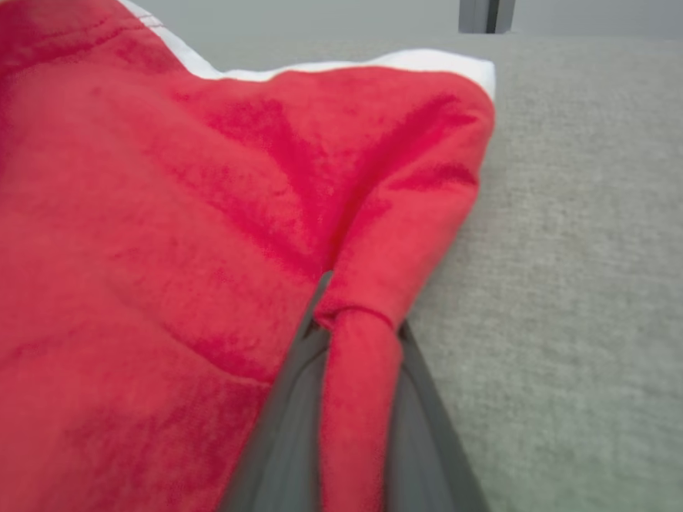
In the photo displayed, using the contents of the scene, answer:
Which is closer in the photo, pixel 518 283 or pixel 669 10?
pixel 518 283

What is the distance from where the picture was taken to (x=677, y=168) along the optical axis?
11.4 centimetres

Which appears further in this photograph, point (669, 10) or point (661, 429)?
point (669, 10)

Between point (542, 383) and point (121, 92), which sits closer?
point (542, 383)

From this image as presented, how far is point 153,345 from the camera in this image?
9.5 centimetres

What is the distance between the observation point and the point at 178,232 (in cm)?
11.5

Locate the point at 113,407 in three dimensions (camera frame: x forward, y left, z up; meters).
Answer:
(0.086, 0.052, -0.034)

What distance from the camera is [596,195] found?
0.110 metres

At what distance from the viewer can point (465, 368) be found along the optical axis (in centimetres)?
8.3

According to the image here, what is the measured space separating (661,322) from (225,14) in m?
0.648

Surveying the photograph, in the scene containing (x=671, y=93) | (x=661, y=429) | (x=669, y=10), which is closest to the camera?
(x=661, y=429)

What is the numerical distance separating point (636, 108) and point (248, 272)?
0.156 metres

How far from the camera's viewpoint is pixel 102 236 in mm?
114

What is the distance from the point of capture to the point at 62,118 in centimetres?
13.6

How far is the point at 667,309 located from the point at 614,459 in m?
0.040

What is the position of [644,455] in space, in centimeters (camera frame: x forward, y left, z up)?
(6.8, -5.9, -3.9)

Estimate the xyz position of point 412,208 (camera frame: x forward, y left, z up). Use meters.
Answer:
(0.098, -0.019, 0.013)

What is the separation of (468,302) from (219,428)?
6.5 centimetres

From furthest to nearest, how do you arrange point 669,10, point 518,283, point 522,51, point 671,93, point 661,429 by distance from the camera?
point 669,10, point 522,51, point 671,93, point 518,283, point 661,429

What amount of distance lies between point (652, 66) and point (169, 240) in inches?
8.47

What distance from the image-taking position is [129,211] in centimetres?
11.8

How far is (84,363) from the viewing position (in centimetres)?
9.3

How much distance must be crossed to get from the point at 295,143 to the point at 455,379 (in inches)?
3.36
